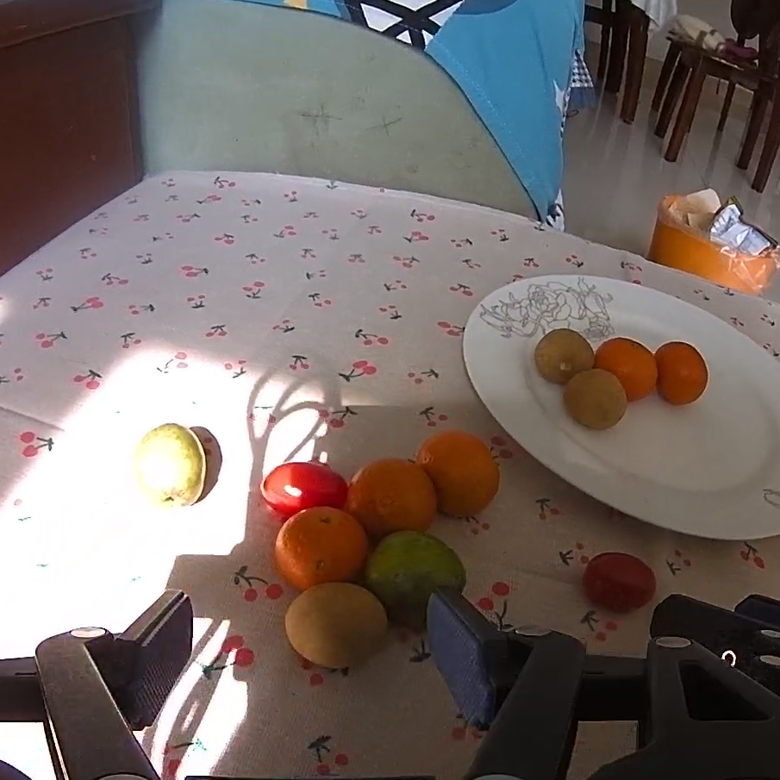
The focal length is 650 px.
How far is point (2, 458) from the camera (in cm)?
25.3
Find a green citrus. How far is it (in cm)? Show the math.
Location: (415, 568)
Endpoints: (382, 605), (443, 542)
Size in the image = sqrt((443 - 382)^2 + (605 - 542)^2) = 88 px
True size ≈ 2.8 cm
Depth = focal length * true size / size in the image = 650 * 2.8 / 88 = 20.7 cm
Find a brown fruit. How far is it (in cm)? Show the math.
Location: (335, 623)
Endpoints: (284, 626), (389, 626)
Size in the image = 389 - 284 = 105 px
True size ≈ 3.2 cm
Depth = focal length * true size / size in the image = 650 * 3.2 / 105 = 19.8 cm
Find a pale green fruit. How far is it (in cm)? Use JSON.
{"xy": [168, 464], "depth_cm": 23.0}
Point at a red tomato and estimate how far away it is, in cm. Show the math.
Location: (303, 488)
Endpoints: (262, 495), (344, 480)
Size in the image = sqrt((344 - 262)^2 + (495 - 480)^2) = 83 px
True size ≈ 3.0 cm
Depth = focal length * true size / size in the image = 650 * 3.0 / 83 = 23.5 cm
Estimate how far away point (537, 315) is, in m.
0.337
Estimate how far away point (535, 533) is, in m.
0.240
